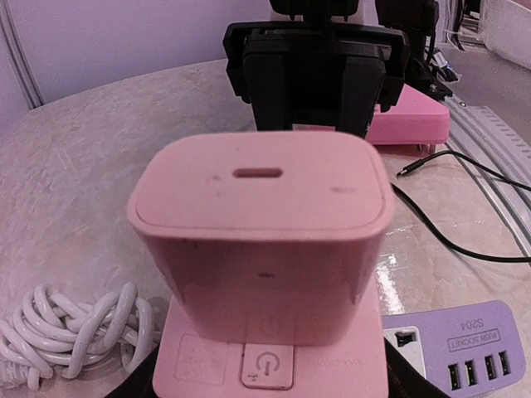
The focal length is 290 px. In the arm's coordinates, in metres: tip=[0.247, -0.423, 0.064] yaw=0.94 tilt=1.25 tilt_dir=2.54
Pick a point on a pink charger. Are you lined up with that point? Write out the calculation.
Pink charger: pixel (262, 225)
Spot straight below the gripper: (269, 344)
Offset right in the image: about 0.006 m, ignoring height (the point only appears left of the landing spot because of the viewpoint)
Offset up in the image: about -0.001 m
Image right, in the arm's axes = (cos(yaw), sin(yaw)) = (cos(0.94), sin(0.94)) = (0.590, 0.808)
Image up, in the arm's axes = (-sin(yaw), cos(yaw)) = (-0.808, 0.590)
Move = offset right * image right + offset up * image up = 0.006 * (0.590, 0.808) + (-0.001) * (-0.808, 0.590) = (0.004, 0.004) m
Target = tip + move = (0.247, -0.423) + (0.004, 0.004) = (0.251, -0.419) m
Distance to move = sqrt(0.004^2 + 0.004^2) = 0.006 m
Lined up (within 0.02 m)? 0.006 < 0.02, so yes
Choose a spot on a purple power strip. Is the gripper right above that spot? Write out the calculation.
Purple power strip: pixel (473, 350)
Spot straight below the gripper: (269, 344)
Offset right in the image: about 0.096 m
Offset up in the image: about -0.009 m
Image right, in the arm's axes = (cos(yaw), sin(yaw)) = (cos(0.94), sin(0.94)) = (0.590, 0.808)
Image up, in the arm's axes = (-sin(yaw), cos(yaw)) = (-0.808, 0.590)
Move = offset right * image right + offset up * image up = 0.096 * (0.590, 0.808) + (-0.009) * (-0.808, 0.590) = (0.064, 0.072) m
Target = tip + move = (0.247, -0.423) + (0.064, 0.072) = (0.311, -0.351) m
Distance to move = sqrt(0.064^2 + 0.072^2) = 0.096 m
Lined up (within 0.02 m)? 0.096 >= 0.02, so no
